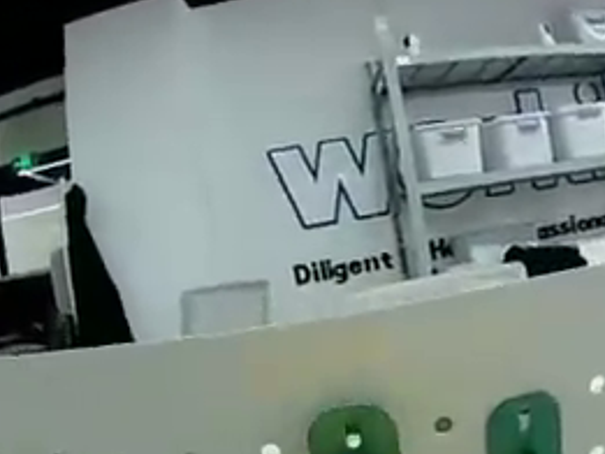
<question>From the camera, how far is the spot at column 525, row 367?</question>
<answer>~0.4 feet</answer>
<question>Estimate depth: the spot at column 281, row 10.</question>
<answer>~8.9 feet</answer>
<question>what depth is the spot at column 318, row 411 at</question>
<answer>~0.4 feet</answer>
<question>Along the viewing direction, how far away is the spot at column 133, row 172?</question>
<answer>~8.7 feet</answer>
<question>Is the spot at column 420, row 119 less than 6 feet away from where the picture was taken? Write 1 for yes and 0 for no.</question>
<answer>0</answer>
